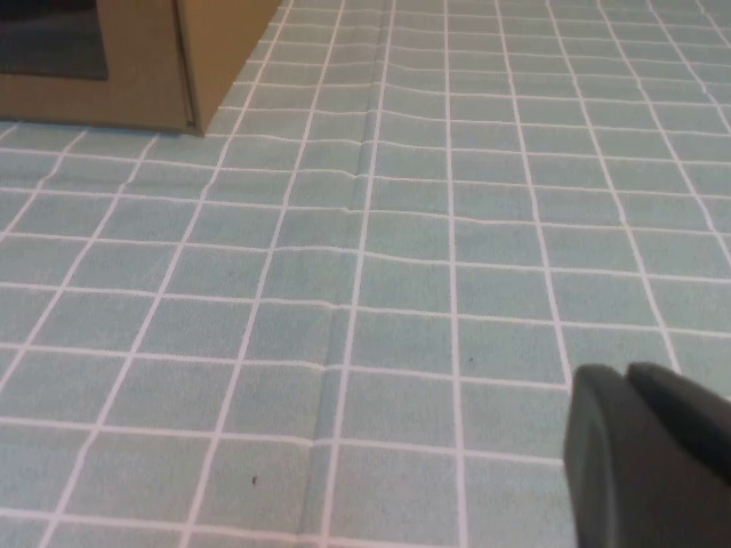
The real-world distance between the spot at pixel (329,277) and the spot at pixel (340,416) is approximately 9 centimetres.
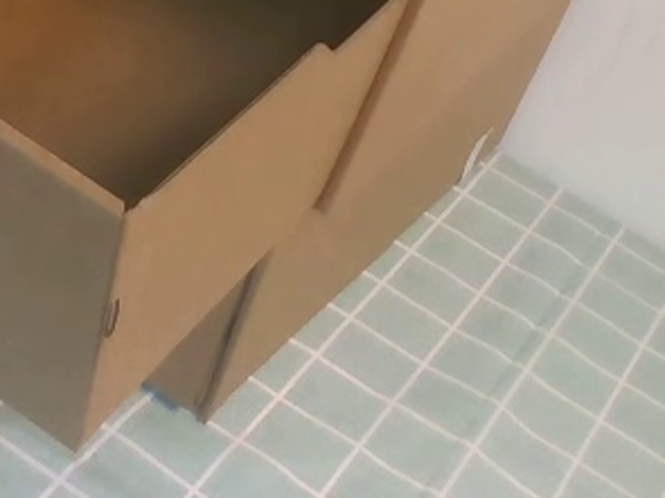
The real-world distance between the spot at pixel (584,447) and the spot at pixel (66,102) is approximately 34 centimetres.
